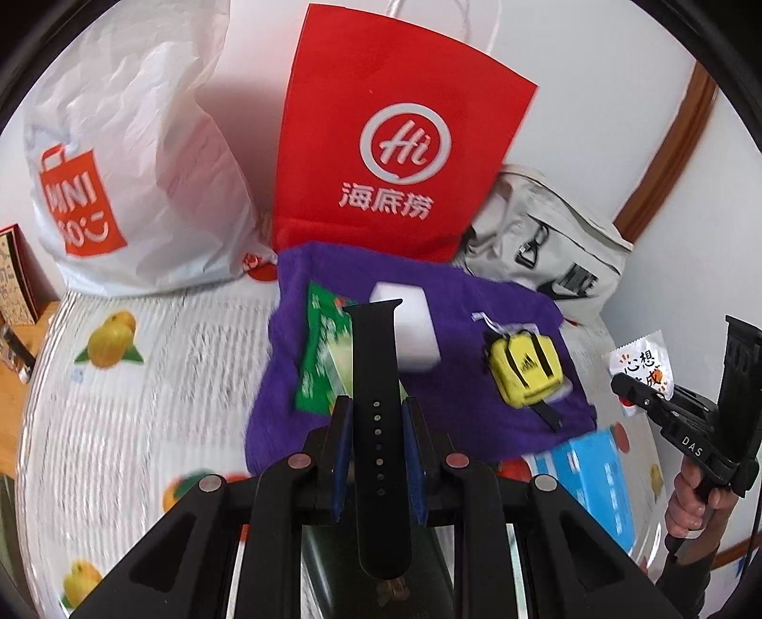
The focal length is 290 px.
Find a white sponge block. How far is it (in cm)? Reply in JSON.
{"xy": [416, 346], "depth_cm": 25.1}
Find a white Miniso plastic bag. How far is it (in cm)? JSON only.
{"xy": [141, 198], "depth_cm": 13.3}
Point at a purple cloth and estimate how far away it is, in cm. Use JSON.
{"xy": [461, 403], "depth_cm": 26.2}
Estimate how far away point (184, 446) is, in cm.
17.4
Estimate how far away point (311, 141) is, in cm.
21.4
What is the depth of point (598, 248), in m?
0.35
